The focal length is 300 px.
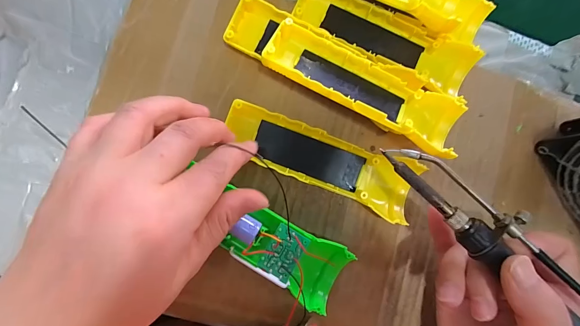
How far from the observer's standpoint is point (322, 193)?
0.843ft

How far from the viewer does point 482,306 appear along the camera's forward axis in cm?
18.6

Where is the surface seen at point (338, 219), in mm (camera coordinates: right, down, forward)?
(41, 48, 258)

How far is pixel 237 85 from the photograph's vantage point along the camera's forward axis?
0.256 m

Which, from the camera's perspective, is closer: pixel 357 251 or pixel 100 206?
pixel 100 206

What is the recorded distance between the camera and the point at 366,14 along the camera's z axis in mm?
266

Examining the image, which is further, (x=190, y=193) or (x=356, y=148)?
(x=356, y=148)

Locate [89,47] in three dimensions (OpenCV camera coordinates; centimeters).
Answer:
(-16.3, -9.4, 24.6)

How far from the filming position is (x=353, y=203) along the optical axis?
262 millimetres

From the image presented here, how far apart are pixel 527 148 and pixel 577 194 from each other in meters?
0.056

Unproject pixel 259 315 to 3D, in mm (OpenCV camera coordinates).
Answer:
(-25, 123, 244)

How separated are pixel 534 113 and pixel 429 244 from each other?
6.74 inches

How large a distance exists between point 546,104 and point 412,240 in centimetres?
19.8

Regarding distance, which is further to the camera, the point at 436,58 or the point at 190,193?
the point at 436,58

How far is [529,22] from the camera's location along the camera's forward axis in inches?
33.82

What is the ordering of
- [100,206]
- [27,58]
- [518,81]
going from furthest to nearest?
[518,81] → [27,58] → [100,206]

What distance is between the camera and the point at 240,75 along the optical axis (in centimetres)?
25.7

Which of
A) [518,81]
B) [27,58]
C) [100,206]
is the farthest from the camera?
[518,81]

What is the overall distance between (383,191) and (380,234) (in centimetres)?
3.7

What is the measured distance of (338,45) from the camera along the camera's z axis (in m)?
0.242

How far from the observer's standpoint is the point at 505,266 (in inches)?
6.79

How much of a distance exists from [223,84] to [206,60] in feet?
0.080

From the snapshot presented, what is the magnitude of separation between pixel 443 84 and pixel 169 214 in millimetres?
262
